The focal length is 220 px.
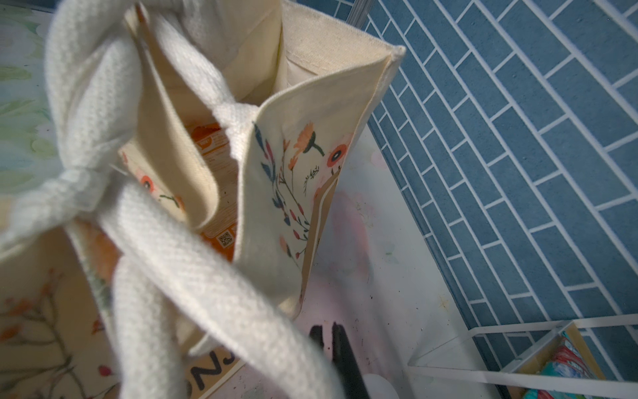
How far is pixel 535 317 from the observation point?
0.392 meters

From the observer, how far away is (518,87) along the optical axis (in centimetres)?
36.8

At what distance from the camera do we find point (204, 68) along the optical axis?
0.092 metres

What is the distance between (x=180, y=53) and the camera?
0.302 ft

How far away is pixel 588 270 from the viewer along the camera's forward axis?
33.0 centimetres

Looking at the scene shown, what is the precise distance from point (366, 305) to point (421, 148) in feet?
1.163

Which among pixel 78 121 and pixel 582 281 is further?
pixel 582 281

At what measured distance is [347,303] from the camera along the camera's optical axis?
0.378 metres

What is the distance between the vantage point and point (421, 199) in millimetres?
547

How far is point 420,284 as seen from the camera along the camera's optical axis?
46.1 cm

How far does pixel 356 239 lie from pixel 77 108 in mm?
405

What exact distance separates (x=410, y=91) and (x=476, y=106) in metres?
0.159

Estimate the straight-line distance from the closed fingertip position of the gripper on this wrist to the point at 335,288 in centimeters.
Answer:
29.5

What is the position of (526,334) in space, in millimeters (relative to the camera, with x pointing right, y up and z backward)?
(363, -211, -404)

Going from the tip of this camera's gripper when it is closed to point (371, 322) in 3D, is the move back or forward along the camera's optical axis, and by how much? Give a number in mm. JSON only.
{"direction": "forward", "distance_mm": 287}

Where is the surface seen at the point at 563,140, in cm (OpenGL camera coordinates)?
(35.4, 9.7, -33.3)

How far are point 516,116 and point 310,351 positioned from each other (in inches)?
19.11

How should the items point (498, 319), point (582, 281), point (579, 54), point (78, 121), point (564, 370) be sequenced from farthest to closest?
point (498, 319) > point (582, 281) > point (579, 54) > point (564, 370) > point (78, 121)

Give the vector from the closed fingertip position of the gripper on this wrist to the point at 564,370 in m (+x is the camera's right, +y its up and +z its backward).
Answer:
(0.267, -0.116, -0.153)

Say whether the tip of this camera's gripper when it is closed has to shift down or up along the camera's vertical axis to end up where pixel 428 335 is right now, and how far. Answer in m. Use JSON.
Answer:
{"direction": "down", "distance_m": 0.170}

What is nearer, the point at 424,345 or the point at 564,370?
the point at 564,370

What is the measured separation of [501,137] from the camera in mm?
396

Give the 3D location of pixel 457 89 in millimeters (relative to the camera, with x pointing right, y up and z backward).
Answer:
(263, 220, -444)

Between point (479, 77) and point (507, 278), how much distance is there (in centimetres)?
35.0

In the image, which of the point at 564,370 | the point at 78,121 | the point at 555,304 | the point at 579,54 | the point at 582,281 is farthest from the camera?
the point at 555,304

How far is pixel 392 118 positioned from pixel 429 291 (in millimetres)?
398

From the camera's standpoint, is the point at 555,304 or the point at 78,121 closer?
the point at 78,121
